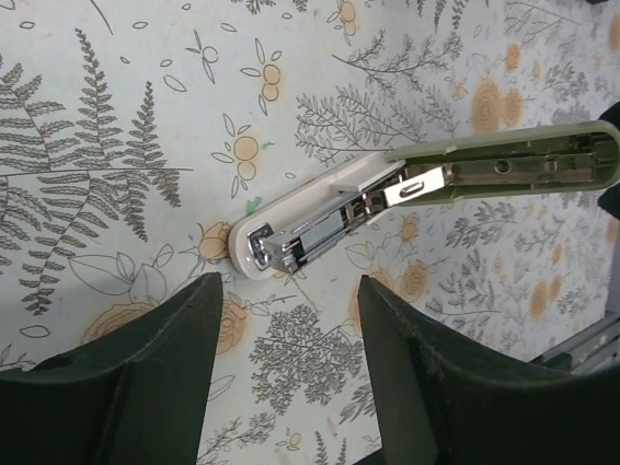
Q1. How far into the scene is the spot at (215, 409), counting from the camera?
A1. 7.9 inches

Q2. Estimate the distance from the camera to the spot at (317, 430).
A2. 9.9 inches

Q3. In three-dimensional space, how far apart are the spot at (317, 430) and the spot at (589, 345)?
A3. 18.8 inches

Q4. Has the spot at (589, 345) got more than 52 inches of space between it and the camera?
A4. No

